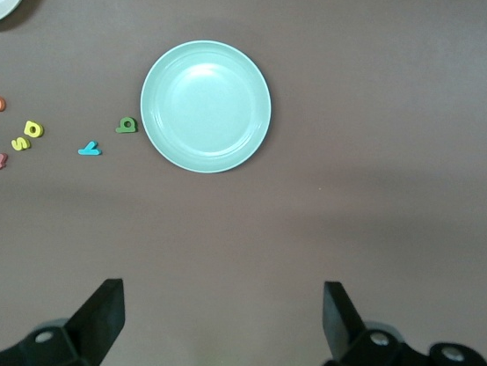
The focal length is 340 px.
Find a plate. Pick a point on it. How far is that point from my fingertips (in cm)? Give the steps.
Where the fingertips would meet: at (226, 288), depth ≈ 16.4 cm
Plate: at (205, 93), depth ≈ 53.3 cm
Ahead = object depth - fingertip depth = 53.3 - 16.4 = 36.9 cm
Right of the fingertips ≈ -5.8 cm
Down from the fingertips ≈ -17.1 cm
Total distance = √(ahead² + right² + down²) = √(36.9² + (-5.8)² + (-17.1)²) = 41.1 cm
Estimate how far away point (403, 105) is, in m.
0.530
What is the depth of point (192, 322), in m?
0.633
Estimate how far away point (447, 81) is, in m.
0.520
